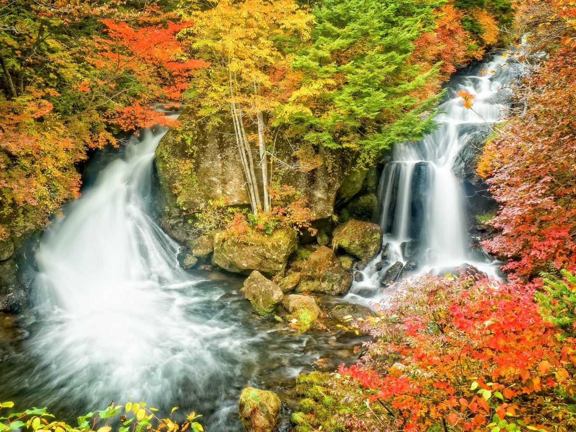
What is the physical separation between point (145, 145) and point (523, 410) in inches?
616

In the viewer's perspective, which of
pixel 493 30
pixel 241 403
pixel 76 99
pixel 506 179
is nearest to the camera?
pixel 241 403

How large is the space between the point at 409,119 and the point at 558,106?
408 cm

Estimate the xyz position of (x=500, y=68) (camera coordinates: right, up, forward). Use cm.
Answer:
(1303, 911, 1856)

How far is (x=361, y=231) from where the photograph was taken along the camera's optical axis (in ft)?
39.7

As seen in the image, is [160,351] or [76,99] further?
[76,99]

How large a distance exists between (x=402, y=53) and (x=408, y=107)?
196 centimetres

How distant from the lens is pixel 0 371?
6580mm

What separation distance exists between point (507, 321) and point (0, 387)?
9769 mm

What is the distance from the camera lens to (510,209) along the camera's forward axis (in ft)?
21.8

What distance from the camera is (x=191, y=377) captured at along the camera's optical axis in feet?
22.8

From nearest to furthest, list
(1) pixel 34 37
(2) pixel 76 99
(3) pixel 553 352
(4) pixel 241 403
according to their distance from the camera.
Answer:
(3) pixel 553 352, (4) pixel 241 403, (1) pixel 34 37, (2) pixel 76 99

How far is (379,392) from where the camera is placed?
3594 mm

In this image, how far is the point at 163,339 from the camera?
824cm

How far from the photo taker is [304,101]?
10699mm

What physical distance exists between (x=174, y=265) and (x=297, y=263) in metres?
5.12

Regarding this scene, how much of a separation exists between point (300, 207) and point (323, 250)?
6.44 feet

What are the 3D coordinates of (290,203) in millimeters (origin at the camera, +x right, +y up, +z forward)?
(75, 503, 11893)

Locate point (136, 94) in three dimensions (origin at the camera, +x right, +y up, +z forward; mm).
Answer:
(-7271, 5805, 13572)

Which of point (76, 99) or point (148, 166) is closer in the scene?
point (76, 99)

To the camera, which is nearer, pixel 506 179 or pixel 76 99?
pixel 506 179

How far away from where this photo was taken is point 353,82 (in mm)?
9774

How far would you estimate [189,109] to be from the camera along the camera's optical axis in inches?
490
